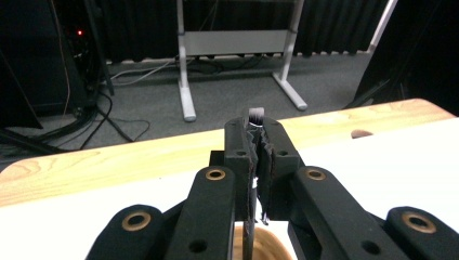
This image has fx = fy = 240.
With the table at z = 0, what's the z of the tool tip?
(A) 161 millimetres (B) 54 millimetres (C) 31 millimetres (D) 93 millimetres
A
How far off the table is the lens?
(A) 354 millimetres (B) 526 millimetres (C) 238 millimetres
C
